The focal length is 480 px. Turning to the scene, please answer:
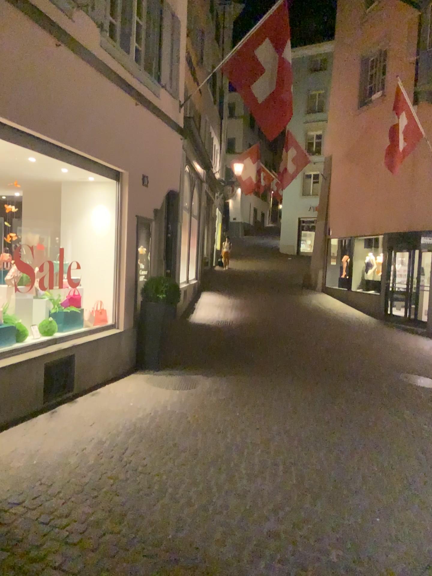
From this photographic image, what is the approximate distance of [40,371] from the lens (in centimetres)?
468

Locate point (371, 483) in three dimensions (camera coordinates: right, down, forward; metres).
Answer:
(1.35, 1.74, 4.13)

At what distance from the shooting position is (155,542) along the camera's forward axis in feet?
9.13

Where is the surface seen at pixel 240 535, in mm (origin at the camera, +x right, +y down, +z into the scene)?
(160, 1585, 2992)

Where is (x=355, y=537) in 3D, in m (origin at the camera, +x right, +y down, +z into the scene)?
(0.94, 1.72, 3.22)

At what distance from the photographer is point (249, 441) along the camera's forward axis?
4.57 metres

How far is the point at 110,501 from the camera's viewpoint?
3.16 meters

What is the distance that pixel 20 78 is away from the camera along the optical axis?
13.7ft

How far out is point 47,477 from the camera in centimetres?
338

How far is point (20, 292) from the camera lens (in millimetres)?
4711

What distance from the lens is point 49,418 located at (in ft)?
14.6

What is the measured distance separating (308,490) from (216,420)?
1435 mm

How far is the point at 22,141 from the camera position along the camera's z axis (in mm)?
4293

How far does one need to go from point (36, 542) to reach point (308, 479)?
223 cm

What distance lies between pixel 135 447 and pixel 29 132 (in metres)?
2.94
